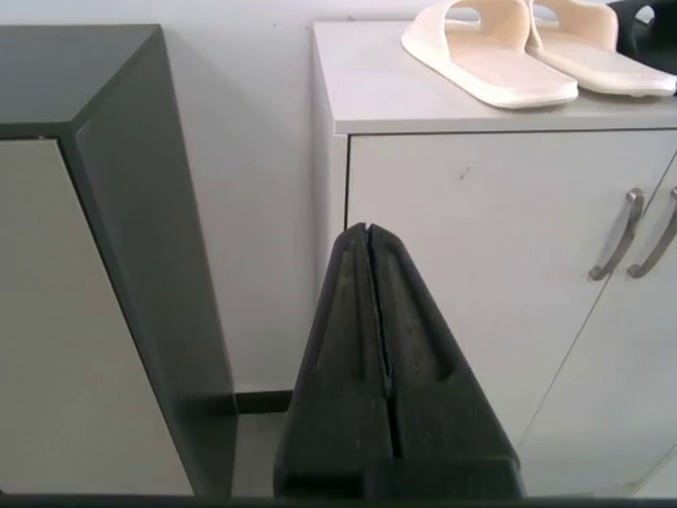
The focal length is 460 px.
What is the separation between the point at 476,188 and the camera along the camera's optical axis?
14.81 inches

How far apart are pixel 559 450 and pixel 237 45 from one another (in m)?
0.731

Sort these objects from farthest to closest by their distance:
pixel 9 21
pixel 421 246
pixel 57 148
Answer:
pixel 9 21, pixel 421 246, pixel 57 148

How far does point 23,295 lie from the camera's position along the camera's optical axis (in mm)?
399

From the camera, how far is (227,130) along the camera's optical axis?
637mm

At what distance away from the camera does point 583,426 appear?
0.653 meters

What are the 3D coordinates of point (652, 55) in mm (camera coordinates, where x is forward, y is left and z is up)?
(400, -268, 170)

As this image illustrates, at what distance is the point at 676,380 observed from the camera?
1.970 ft

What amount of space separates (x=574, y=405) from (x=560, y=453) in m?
0.134

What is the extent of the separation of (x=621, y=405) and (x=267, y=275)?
0.559 meters

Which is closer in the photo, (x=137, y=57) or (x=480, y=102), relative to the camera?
(x=480, y=102)

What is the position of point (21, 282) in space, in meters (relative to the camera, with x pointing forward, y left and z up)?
(0.389, 0.273, -0.025)

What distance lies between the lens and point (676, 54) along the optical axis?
0.406m

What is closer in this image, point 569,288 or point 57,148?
point 57,148

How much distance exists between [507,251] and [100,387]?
436 millimetres

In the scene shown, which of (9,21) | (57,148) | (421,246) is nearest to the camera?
(57,148)

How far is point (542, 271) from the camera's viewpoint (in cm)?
44.6

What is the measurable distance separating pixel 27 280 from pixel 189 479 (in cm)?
38.3

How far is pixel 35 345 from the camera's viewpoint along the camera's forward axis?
17.26 inches

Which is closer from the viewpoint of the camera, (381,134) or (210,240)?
(381,134)

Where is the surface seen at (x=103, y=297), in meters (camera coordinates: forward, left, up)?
(0.403, 0.209, -0.038)

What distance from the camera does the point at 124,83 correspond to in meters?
0.418

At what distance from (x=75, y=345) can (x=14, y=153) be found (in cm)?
20.4
